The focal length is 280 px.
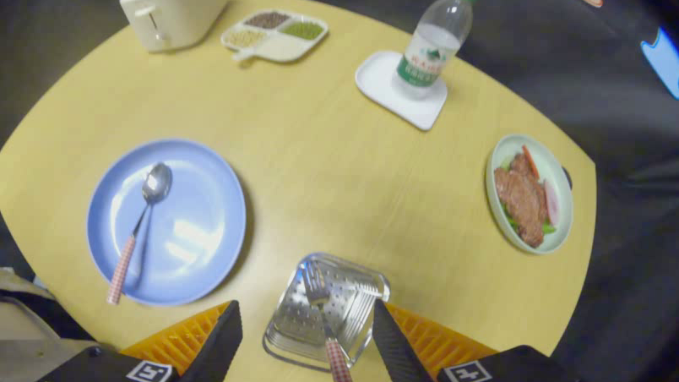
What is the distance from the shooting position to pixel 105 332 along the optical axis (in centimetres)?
22.2

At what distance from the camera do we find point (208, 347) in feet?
0.275

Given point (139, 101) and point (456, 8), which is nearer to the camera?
point (456, 8)

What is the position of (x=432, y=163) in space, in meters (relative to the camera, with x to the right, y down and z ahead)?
(0.129, -0.044, 0.366)

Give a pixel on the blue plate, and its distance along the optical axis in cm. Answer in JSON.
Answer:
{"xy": [165, 221], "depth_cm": 28.2}

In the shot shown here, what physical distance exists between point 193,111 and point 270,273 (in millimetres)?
279

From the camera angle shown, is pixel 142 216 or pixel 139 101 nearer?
pixel 142 216

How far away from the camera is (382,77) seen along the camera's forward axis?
0.407 meters

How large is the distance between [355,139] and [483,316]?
0.325 metres

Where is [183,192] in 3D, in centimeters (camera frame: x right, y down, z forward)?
(-18.6, 0.1, 29.5)

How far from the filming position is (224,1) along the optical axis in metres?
0.418

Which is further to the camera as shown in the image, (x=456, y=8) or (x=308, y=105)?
(x=308, y=105)

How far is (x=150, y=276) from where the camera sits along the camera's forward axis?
0.835 feet

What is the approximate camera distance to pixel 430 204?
0.344 meters

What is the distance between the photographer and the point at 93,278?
0.245 metres

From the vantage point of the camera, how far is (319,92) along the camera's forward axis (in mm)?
382

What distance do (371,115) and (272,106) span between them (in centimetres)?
14.0

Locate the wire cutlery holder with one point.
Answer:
[294, 320]

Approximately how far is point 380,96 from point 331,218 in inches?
8.69
